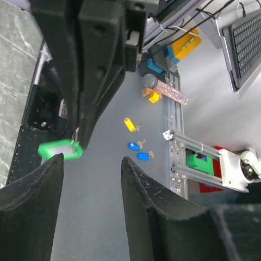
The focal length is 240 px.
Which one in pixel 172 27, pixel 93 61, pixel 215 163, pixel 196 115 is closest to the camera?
pixel 93 61

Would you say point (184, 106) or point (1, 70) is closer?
point (1, 70)

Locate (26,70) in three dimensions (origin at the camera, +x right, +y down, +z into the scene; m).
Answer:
(-0.275, -0.158, 0.591)

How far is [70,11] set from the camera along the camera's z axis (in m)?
0.127

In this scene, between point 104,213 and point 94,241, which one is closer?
point 94,241

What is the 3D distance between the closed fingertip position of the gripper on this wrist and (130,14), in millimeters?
99

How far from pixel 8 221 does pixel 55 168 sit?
6.2 centimetres

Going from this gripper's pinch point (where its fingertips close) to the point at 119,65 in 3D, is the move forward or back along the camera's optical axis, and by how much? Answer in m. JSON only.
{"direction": "forward", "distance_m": 0.044}

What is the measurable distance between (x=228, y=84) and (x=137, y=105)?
2.363 feet

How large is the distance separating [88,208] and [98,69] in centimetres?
49.1

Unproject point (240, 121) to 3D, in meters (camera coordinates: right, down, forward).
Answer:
(0.748, -0.061, 1.708)

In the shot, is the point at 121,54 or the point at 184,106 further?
the point at 184,106

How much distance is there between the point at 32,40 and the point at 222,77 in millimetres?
972

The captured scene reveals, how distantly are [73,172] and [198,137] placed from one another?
1544 millimetres

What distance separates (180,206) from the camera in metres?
0.075

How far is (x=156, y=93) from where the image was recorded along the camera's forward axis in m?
0.868

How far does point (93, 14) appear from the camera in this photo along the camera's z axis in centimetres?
12.2

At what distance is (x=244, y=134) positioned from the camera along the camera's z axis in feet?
6.204

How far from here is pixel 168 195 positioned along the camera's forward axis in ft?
0.289

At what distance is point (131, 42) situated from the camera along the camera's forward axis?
0.173 m

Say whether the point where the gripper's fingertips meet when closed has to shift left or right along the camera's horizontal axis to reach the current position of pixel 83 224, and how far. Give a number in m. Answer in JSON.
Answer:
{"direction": "left", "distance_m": 0.091}

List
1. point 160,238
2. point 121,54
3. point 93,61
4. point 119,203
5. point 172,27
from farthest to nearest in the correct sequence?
point 172,27, point 119,203, point 121,54, point 93,61, point 160,238

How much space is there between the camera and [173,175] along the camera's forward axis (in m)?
0.811

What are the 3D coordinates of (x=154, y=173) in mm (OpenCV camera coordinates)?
(75, 138, 766)

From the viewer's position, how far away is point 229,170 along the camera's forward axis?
954 mm

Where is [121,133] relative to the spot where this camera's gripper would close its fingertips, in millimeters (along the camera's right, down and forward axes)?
(-7, -9, 583)

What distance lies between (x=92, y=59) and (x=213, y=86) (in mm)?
1283
